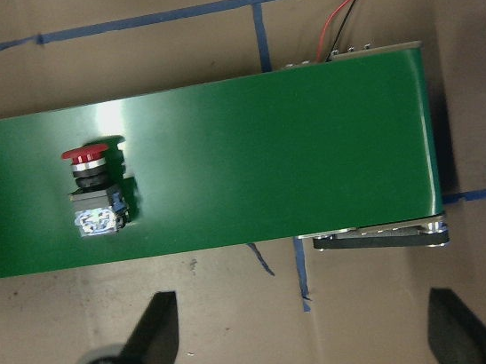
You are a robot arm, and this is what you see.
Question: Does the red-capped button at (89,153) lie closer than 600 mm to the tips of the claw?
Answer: Yes.

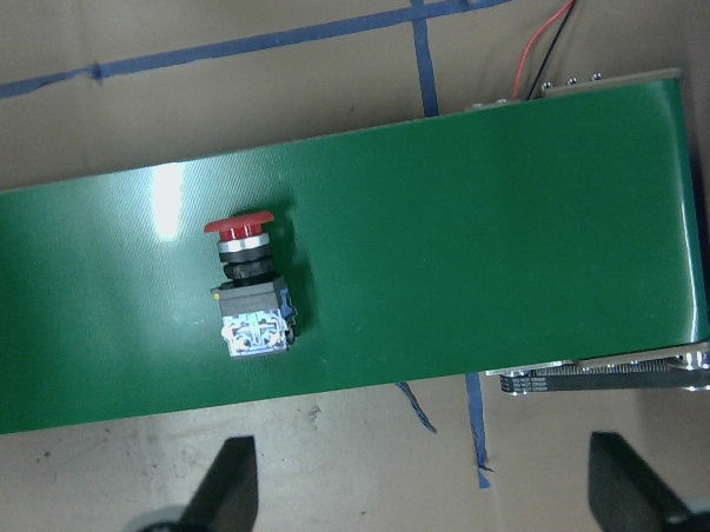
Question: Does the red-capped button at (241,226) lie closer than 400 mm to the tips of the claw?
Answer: Yes.

